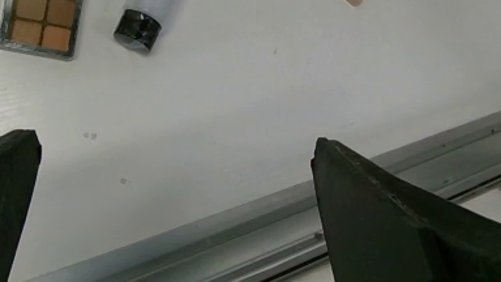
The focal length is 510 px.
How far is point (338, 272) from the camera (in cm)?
12.4
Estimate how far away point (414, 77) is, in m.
0.469
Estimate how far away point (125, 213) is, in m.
0.370
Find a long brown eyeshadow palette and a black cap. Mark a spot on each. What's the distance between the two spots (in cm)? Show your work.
Long brown eyeshadow palette: pixel (43, 1), depth ~ 36.1 cm
Black cap: pixel (138, 30), depth ~ 35.6 cm
Offset across the image ~ 7.1 cm
Depth offset = 36.1 - 35.6 = 0.5 cm
Straight-line distance = sqrt(offset across the image**2 + depth offset**2) = sqrt(7.1**2 + 0.5**2) = 7.1 cm
